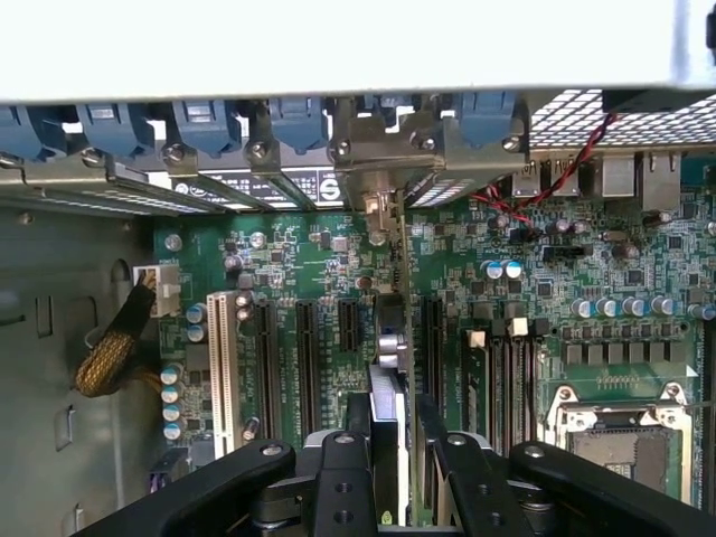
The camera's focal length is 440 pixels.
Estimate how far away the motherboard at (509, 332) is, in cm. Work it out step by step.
Physical size ≈ 27.6 cm
Edge pixels: (160, 332), (708, 332)
Apparent size = 708 − 160 = 548 px
Depth = focal length × physical size / apparent size = 440 × 27.6 / 548 = 22.2 cm
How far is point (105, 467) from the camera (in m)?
0.183
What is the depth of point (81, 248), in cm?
17.1
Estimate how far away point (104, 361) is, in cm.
15.0
